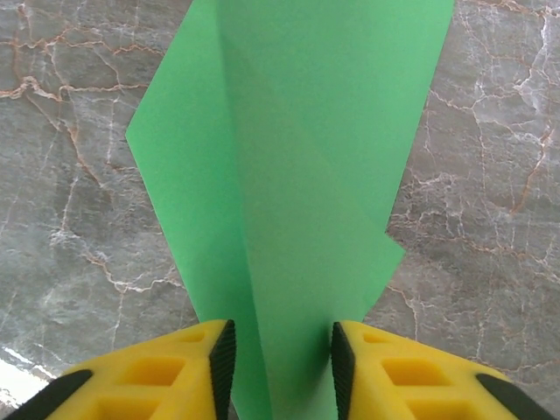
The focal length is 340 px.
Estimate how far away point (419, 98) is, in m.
0.13
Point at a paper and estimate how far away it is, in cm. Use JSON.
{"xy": [271, 131], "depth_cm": 11.9}
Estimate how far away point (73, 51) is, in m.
0.12
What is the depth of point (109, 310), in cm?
10.6
